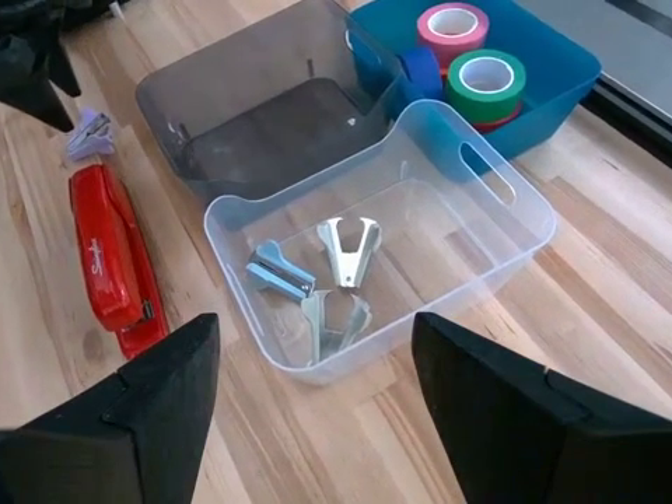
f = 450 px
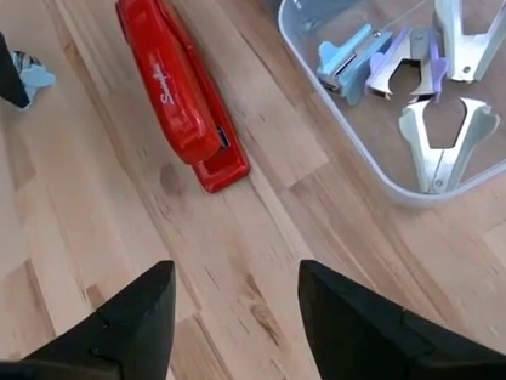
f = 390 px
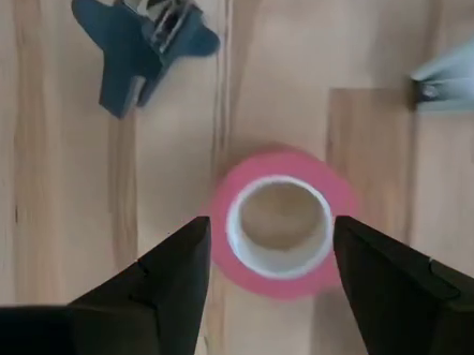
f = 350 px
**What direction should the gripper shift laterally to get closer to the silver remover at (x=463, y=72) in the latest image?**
Right.

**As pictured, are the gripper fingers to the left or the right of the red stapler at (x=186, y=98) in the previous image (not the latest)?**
Right.

